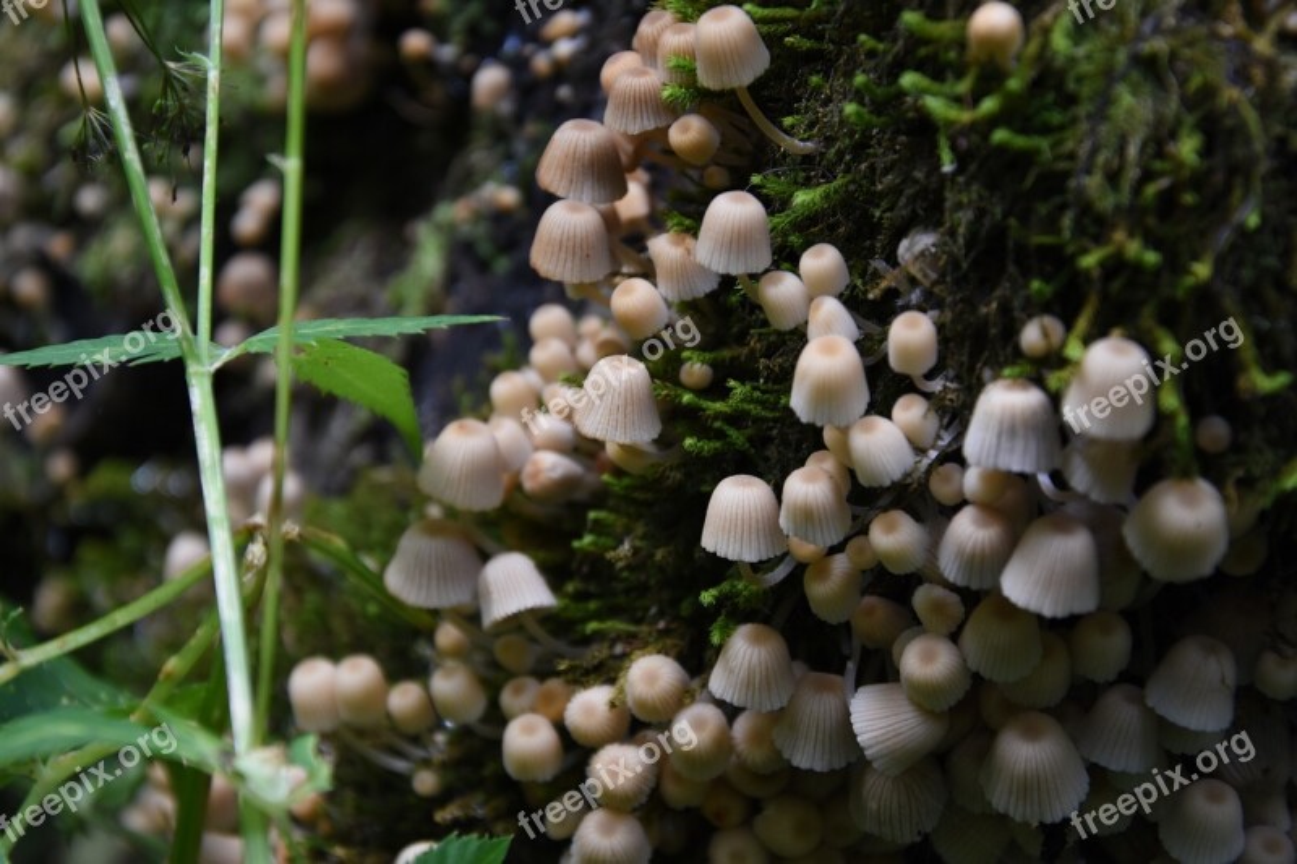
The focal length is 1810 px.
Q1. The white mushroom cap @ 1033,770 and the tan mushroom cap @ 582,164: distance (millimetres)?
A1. 79 millimetres.

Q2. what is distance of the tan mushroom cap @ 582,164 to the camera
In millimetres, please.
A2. 196 millimetres.

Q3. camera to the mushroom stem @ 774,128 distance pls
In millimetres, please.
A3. 192 millimetres.

